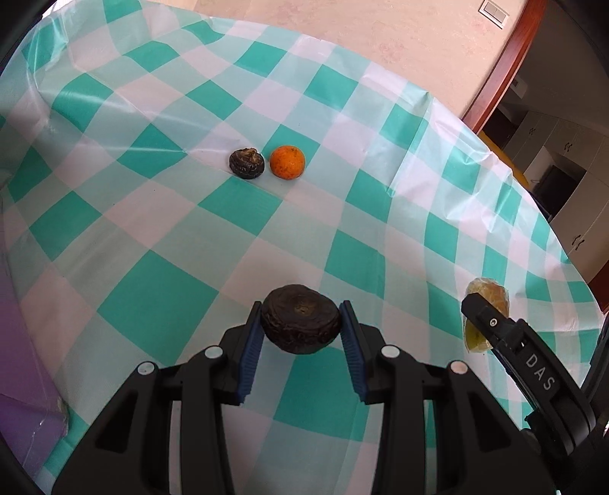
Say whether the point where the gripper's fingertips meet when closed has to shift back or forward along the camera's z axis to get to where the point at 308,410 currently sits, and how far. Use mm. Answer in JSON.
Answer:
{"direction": "back", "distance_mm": 21}

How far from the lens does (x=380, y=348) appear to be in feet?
0.254

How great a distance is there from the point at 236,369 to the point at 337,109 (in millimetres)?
311

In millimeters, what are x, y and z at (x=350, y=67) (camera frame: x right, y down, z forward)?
(65, -254, 248)

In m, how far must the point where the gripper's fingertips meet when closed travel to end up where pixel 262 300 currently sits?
0.030

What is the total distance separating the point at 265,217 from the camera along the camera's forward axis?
19.7 cm

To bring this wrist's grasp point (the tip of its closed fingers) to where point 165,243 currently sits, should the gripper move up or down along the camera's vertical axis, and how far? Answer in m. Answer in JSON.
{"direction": "up", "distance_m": 0.040}

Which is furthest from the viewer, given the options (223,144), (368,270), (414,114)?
(414,114)

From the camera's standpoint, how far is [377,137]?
275mm

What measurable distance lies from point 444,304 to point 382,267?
0.089 meters

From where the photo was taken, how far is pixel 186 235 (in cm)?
15.3

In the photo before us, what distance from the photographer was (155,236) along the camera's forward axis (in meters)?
0.141

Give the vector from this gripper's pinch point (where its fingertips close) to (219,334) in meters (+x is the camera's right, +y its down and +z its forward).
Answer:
(-0.047, 0.012, -0.010)

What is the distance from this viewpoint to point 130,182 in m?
0.160

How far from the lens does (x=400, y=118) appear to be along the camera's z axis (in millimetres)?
263

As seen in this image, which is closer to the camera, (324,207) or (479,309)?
(479,309)

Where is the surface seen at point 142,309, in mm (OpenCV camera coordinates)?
(-92, 33, 108)

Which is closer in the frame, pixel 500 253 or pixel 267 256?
pixel 267 256

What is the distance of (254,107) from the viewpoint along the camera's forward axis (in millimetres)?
255

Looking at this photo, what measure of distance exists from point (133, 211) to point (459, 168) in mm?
396

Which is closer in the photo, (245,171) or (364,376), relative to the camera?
(364,376)

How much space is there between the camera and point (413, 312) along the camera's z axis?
191 millimetres

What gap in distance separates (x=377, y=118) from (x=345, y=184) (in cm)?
10.9

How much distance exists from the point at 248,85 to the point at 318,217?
210 mm

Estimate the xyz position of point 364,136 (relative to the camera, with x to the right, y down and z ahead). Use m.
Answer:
(0.079, -0.150, 0.276)

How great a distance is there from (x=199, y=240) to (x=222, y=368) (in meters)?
0.107

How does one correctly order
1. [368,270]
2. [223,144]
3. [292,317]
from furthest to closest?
[223,144] → [368,270] → [292,317]
